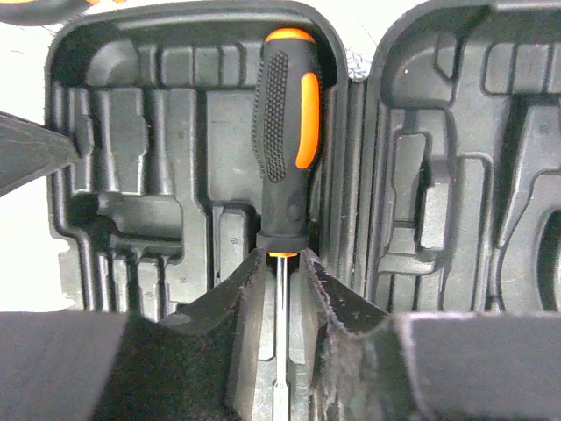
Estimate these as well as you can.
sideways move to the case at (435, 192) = 7 cm to the right
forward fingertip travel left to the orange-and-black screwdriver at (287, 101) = 4 cm
